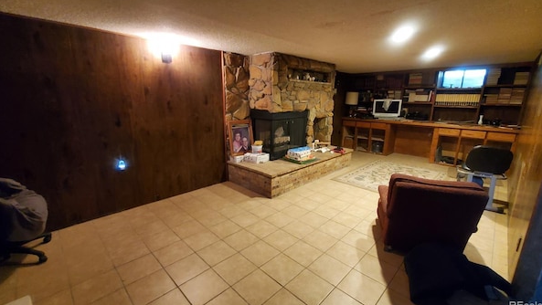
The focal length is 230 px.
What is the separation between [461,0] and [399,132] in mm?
4659

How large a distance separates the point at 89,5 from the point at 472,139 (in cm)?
637

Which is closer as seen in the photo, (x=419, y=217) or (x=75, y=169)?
(x=419, y=217)

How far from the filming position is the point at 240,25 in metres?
2.10

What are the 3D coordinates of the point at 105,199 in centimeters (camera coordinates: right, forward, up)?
(-197, 276, -56)

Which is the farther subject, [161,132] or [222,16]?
[161,132]

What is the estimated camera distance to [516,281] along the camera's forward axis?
1.60 metres

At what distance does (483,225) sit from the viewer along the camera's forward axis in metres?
2.62

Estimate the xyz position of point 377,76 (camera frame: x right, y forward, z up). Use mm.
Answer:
(2780, 5793, 1986)

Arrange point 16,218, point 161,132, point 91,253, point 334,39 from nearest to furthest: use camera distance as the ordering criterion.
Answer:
point 16,218 → point 91,253 → point 334,39 → point 161,132

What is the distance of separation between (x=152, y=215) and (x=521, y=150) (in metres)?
4.95

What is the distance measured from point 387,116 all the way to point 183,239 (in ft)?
17.4

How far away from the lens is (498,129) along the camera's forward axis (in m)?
4.06

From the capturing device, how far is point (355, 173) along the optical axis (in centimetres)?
425

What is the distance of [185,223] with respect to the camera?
2658 millimetres

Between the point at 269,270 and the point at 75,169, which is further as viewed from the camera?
the point at 75,169

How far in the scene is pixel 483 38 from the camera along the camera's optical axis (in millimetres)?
2469

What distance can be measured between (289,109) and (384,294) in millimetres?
2909

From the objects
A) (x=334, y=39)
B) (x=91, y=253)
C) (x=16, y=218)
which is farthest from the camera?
(x=334, y=39)

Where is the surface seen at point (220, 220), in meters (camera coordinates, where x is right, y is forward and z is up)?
(-0.59, 2.71, -0.80)

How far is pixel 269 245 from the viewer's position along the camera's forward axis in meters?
2.25

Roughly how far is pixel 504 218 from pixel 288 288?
2.92 m

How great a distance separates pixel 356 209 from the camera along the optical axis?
116 inches
